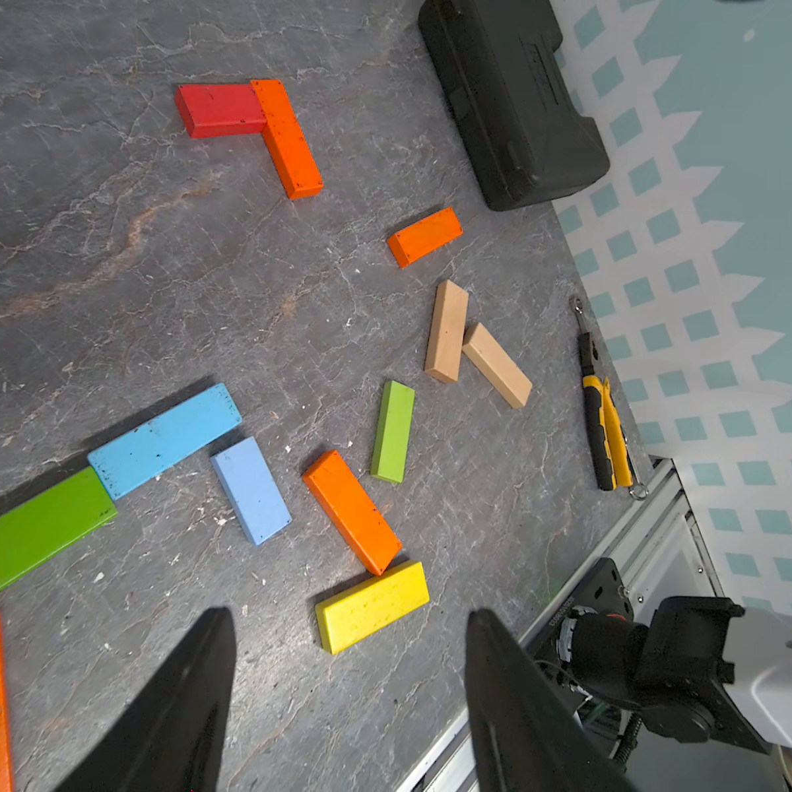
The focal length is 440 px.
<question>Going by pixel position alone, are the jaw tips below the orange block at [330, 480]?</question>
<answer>Yes.</answer>
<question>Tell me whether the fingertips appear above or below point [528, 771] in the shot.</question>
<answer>Above.</answer>
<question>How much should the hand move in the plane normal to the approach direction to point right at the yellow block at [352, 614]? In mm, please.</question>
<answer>4 mm to the right; 181 mm down.</answer>
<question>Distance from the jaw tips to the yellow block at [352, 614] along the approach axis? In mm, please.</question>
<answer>142 mm.</answer>
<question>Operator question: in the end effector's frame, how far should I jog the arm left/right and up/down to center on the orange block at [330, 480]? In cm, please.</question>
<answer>1.1 cm to the left; 11.2 cm down.</answer>
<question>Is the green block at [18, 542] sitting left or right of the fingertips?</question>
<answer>Left.</answer>
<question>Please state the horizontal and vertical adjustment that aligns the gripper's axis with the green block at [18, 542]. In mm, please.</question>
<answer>163 mm to the left; 76 mm down.</answer>
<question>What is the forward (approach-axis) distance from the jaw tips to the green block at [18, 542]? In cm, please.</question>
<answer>10.0 cm.</answer>
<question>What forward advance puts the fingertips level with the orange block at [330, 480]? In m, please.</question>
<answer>0.191 m.</answer>
